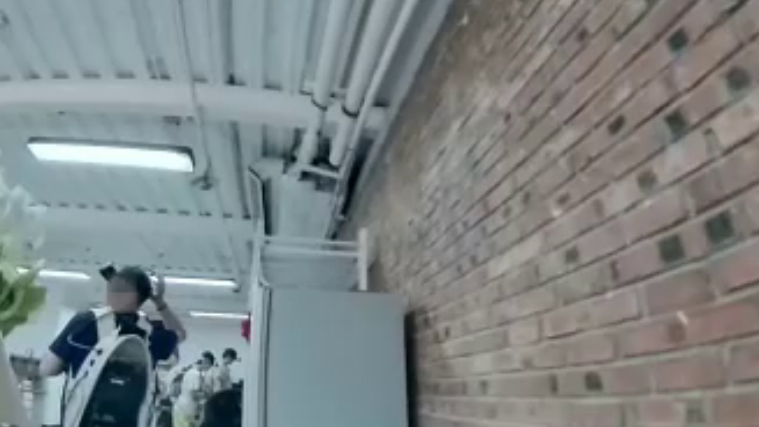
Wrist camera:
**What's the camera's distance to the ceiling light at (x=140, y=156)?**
184.5 centimeters

